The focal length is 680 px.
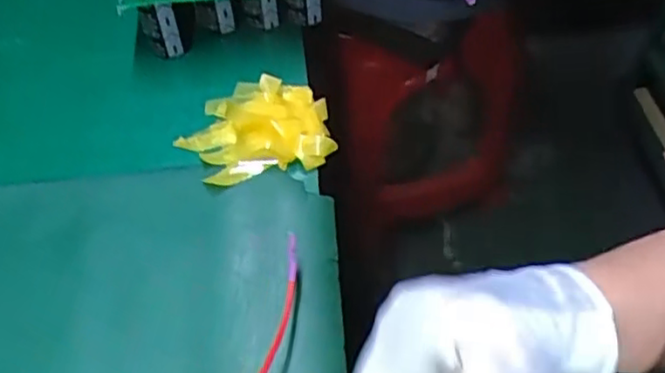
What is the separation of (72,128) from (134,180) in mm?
68

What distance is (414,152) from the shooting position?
144.2 cm

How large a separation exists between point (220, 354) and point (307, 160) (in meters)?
0.144

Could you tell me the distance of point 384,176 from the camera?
153.2cm

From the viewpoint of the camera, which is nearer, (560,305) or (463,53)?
(560,305)

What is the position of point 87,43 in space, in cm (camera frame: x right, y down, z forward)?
(-18.3, -10.7, 50.6)

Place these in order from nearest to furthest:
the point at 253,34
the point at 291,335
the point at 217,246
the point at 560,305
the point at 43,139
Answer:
the point at 560,305, the point at 291,335, the point at 217,246, the point at 43,139, the point at 253,34

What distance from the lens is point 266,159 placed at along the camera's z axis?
0.457 metres

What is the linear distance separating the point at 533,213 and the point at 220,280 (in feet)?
3.205

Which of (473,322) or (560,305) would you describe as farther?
(560,305)

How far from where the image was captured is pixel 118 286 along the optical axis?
406mm

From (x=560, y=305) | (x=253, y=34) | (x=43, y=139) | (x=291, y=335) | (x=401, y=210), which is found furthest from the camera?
(x=401, y=210)

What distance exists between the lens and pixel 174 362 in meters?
0.374

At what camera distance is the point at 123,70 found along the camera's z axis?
20.09 inches

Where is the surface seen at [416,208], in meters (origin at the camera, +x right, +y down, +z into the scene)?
(0.150, 0.040, 1.205)

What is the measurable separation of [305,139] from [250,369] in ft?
0.531

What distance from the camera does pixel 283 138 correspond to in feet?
1.506

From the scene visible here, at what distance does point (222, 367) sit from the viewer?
369 mm

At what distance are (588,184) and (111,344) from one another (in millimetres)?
1058

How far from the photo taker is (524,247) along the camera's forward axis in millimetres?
1305

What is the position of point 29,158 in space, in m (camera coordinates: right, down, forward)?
(-0.208, -0.019, 0.465)

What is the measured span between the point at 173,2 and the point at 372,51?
1.578 feet

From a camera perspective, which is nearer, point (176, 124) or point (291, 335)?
point (291, 335)
